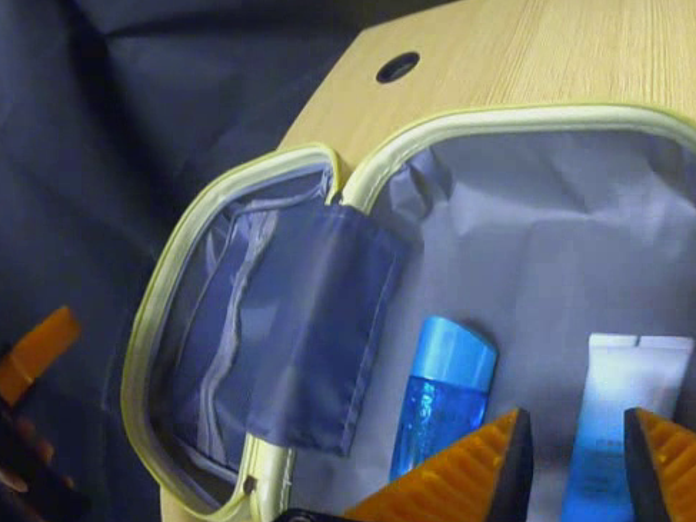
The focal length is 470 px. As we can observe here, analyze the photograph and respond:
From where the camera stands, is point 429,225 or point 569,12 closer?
point 429,225

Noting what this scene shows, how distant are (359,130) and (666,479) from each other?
1.377ft

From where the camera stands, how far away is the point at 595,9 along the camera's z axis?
32.8cm

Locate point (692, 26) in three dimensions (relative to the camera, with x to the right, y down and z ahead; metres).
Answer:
(0.245, -0.217, 0.253)

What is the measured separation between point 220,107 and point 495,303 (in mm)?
635

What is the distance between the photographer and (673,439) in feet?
0.310

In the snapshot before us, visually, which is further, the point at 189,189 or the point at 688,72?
the point at 189,189

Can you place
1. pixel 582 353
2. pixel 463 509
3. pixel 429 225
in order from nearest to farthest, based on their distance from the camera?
pixel 463 509, pixel 582 353, pixel 429 225

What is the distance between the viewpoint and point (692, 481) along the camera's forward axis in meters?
0.073

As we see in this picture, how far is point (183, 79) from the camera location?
0.675 m

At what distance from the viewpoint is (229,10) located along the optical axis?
61.9 cm

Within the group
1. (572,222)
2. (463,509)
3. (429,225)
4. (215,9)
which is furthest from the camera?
(215,9)

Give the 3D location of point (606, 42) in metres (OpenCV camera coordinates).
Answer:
(0.189, -0.205, 0.299)

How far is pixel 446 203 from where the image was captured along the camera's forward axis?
27.4cm

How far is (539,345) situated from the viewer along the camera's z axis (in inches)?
8.30

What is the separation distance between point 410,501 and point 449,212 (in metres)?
0.211

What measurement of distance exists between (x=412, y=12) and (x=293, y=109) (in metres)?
0.250

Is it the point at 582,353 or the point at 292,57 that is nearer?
the point at 582,353

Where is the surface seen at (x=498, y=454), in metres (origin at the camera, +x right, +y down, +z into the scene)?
(0.035, 0.057, 0.109)

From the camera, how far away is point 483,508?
0.083 metres

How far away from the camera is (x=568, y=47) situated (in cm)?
32.1

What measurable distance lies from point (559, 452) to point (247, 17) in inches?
28.72

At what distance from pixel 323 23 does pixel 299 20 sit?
39 mm
